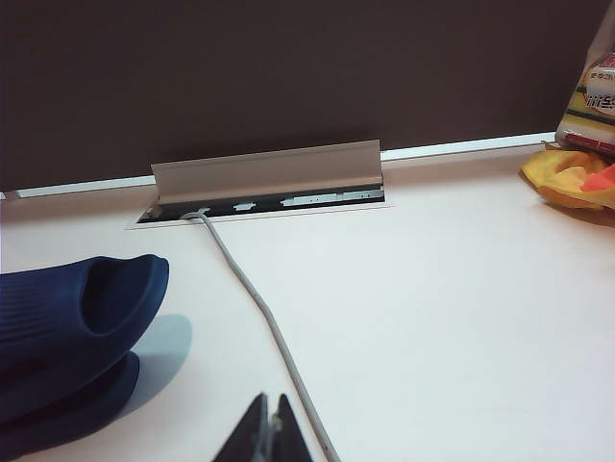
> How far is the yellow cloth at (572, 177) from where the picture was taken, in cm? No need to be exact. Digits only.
52
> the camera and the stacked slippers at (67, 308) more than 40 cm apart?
no
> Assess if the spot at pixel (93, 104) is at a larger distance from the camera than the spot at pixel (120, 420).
yes
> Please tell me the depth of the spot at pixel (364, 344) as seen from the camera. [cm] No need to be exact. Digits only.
39
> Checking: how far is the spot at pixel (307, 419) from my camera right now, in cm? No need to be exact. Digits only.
33
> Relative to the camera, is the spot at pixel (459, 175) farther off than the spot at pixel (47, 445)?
yes
